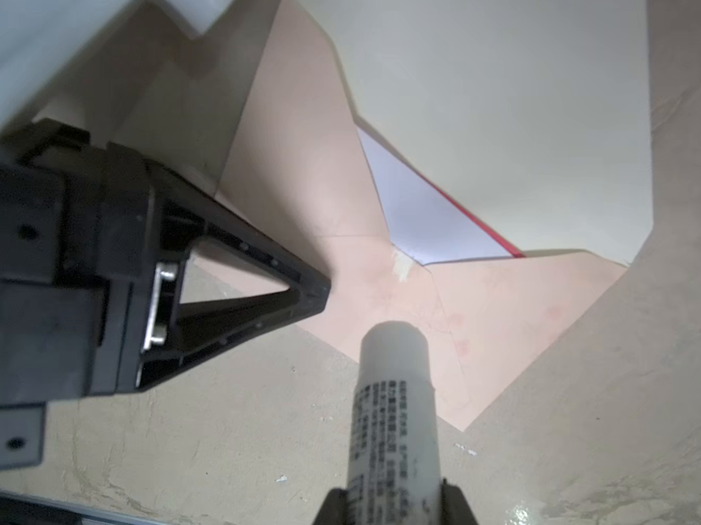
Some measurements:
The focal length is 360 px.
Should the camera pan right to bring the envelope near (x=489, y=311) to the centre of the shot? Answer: yes
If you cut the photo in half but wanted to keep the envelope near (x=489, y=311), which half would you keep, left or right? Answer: right
